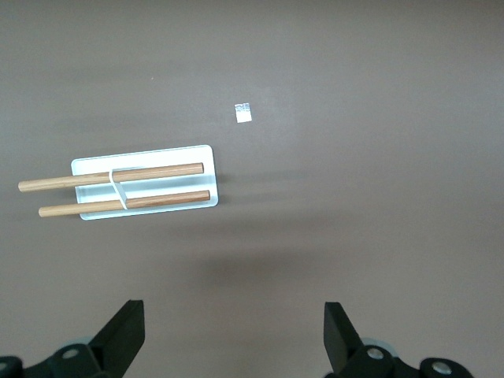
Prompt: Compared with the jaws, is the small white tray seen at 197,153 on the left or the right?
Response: left

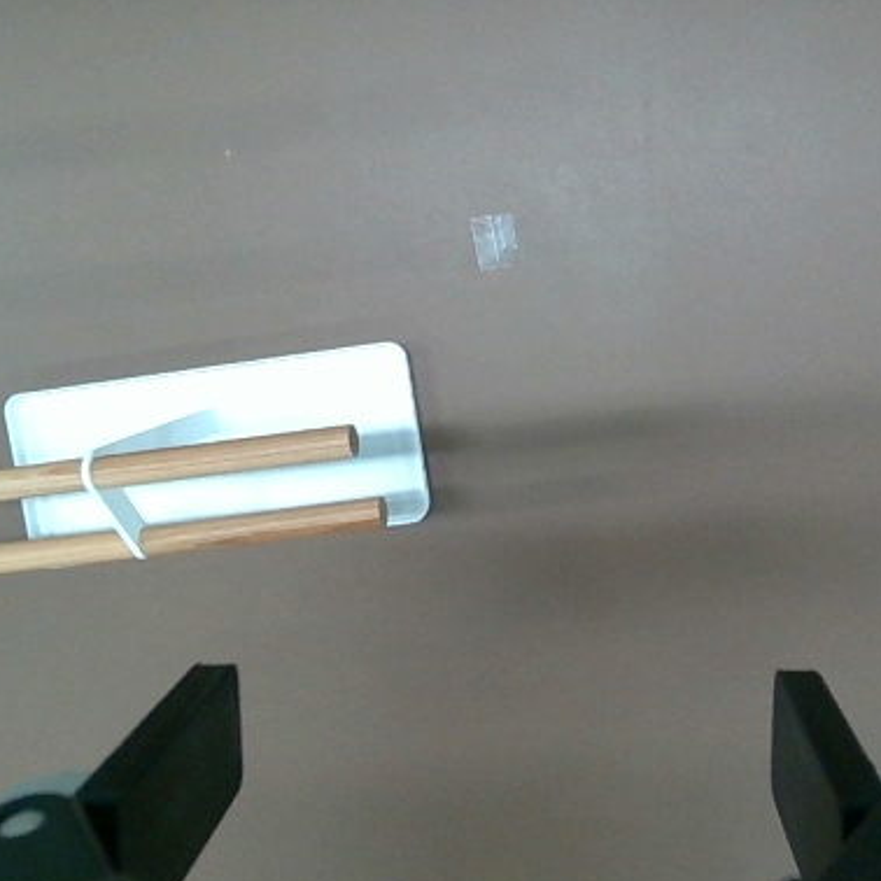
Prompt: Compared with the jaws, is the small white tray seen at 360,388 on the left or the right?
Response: left

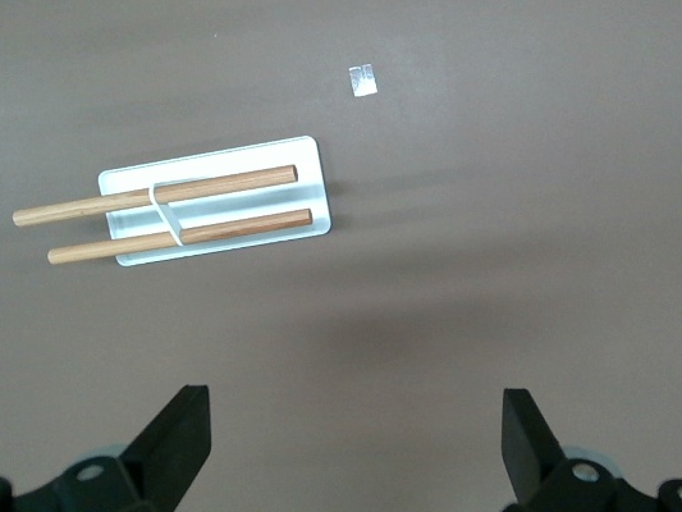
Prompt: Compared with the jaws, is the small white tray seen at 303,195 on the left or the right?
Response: left

